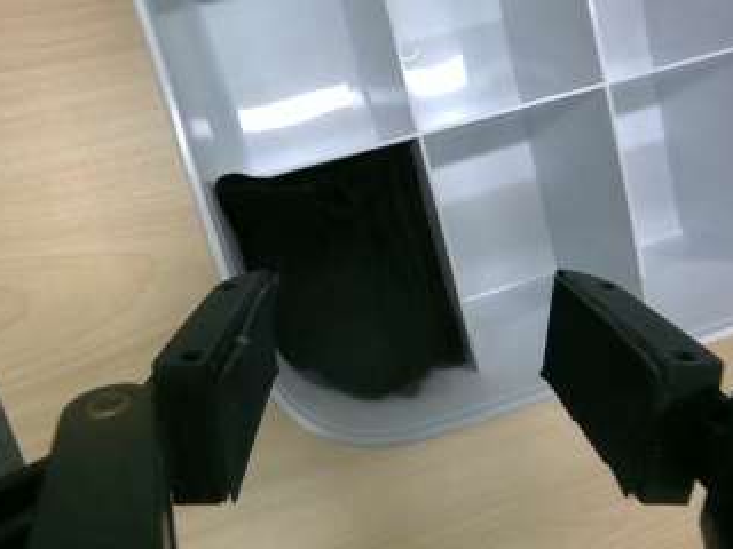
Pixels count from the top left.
Q: What distance is point (195, 250) from the camera at? I need it in inches. Roughly is fine.
A: From the viewpoint of this photo, point (195, 250) is 8 inches away.
Q: Please tell me the depth of point (317, 511) as seen from the camera. I need it in inches. Roughly is fine.
A: The image puts point (317, 511) at a depth of 8 inches.
Q: Estimate how far from the lens point (576, 149) is. I need it in inches. Roughly is fine.
A: Point (576, 149) is at a depth of 7 inches.
Q: Tell me how far into the scene point (239, 177) sits, measured from the camera. I need it in inches. Roughly is fine.
A: Measured from the camera, point (239, 177) is 5 inches away.
Q: How much is the distance from point (195, 250) to point (239, 177)? I need it in inches. Roughly is fine.
A: Straight-line distance, point (195, 250) to point (239, 177): 3 inches.
